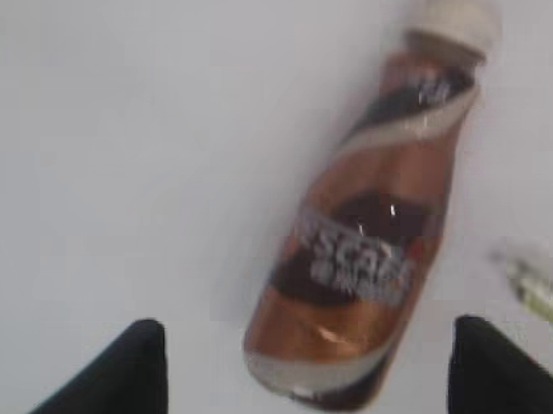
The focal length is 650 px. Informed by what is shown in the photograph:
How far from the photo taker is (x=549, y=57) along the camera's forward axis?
10.63 inches

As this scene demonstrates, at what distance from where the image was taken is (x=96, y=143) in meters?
0.297

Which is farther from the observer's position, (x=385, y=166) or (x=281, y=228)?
(x=281, y=228)

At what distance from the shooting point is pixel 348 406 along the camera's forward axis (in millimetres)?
242

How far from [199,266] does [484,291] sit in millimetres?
128

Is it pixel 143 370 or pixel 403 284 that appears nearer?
pixel 143 370

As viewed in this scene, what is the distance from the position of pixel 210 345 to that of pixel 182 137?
0.097m

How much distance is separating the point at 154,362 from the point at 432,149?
15.4 cm

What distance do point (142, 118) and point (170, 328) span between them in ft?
0.318

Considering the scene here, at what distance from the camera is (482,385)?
3.93 inches

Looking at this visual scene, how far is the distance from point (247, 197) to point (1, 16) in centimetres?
13.5

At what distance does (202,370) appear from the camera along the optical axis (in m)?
0.306

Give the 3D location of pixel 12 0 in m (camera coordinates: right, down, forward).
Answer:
(-0.117, -0.092, 0.293)

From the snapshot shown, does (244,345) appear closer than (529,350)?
Yes

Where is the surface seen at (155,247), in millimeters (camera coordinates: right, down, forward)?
(-55, 18, 301)

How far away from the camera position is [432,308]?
11.41 inches

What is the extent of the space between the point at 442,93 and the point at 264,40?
3.42 inches

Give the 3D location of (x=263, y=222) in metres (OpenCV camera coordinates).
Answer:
(-0.006, 0.007, 0.293)

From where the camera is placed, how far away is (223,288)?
0.984 ft

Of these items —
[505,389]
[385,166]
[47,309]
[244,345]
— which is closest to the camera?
[505,389]

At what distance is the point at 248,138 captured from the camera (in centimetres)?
28.9

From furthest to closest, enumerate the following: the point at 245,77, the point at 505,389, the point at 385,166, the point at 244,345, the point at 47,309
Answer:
1. the point at 47,309
2. the point at 245,77
3. the point at 244,345
4. the point at 385,166
5. the point at 505,389

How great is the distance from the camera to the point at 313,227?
0.785 feet
